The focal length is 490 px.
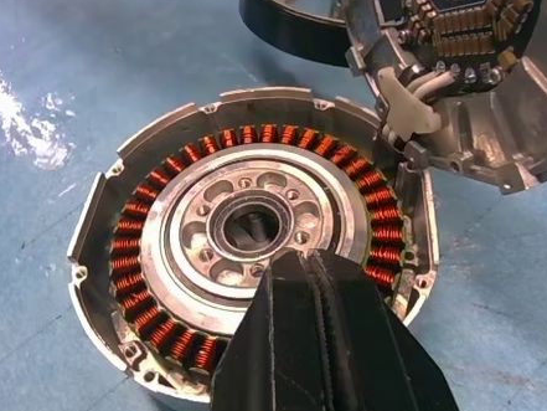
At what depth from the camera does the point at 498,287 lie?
145mm

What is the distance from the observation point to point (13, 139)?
20.9 centimetres

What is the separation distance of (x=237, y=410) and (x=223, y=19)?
8.33 inches

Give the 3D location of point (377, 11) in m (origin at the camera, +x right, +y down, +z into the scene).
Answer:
(0.028, -0.051, 0.132)

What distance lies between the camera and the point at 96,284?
0.421 ft

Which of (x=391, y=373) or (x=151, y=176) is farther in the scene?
(x=151, y=176)

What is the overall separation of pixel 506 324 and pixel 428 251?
4.1cm

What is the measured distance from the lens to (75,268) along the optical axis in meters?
0.125

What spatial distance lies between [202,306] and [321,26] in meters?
0.104

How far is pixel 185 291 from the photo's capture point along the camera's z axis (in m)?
0.125

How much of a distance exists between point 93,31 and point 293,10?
12.6 cm

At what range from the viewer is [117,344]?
0.120 meters

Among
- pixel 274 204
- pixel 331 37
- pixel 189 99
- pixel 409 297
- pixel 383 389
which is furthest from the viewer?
pixel 189 99

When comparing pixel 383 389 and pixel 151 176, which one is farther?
pixel 151 176

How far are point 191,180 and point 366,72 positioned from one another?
0.060m

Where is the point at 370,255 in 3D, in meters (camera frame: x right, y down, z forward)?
(0.024, 0.013, 0.125)

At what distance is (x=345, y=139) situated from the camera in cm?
15.5

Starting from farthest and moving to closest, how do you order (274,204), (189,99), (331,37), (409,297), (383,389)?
(189,99) > (331,37) > (274,204) > (409,297) > (383,389)

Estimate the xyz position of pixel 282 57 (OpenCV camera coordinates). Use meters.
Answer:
(0.004, -0.064, 0.214)

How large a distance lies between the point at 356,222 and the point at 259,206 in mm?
27

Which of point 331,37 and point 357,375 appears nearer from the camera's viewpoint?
point 357,375

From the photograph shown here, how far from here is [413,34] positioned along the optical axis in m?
0.122

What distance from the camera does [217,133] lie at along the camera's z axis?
160mm
